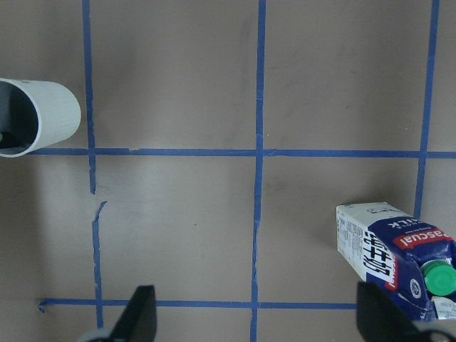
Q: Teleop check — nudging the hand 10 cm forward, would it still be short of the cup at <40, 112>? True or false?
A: True
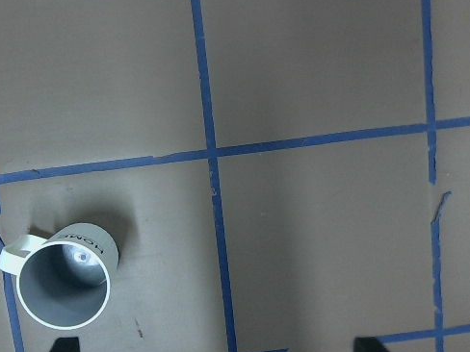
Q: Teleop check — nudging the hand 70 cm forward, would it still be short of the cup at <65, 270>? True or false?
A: False
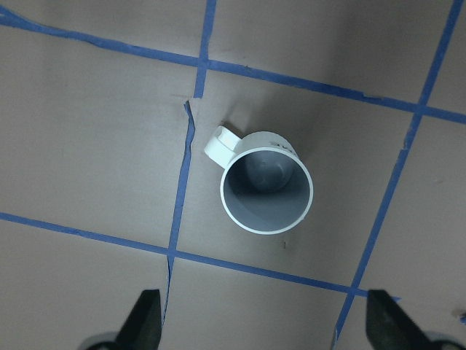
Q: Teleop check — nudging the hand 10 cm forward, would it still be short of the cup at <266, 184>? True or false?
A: True
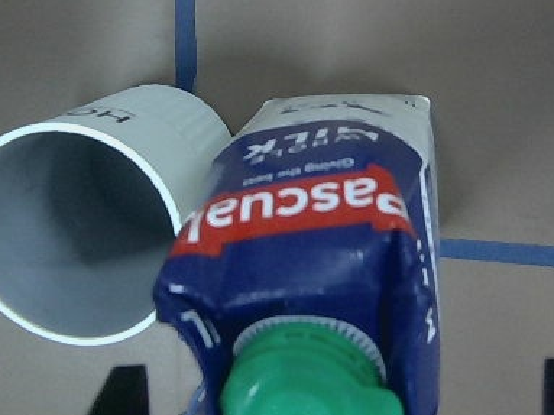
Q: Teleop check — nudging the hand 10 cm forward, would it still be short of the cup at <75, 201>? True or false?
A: True
